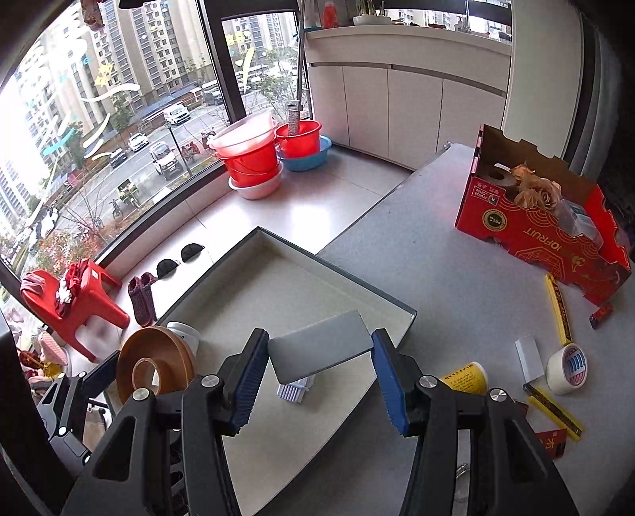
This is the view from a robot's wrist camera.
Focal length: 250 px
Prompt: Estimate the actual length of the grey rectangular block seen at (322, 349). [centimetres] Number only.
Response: 5

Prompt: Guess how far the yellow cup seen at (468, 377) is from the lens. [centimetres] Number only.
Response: 16

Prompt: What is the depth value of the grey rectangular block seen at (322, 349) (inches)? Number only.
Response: 5

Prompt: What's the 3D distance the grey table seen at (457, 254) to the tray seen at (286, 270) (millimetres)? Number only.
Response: 211

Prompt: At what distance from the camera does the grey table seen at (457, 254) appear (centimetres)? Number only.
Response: 27

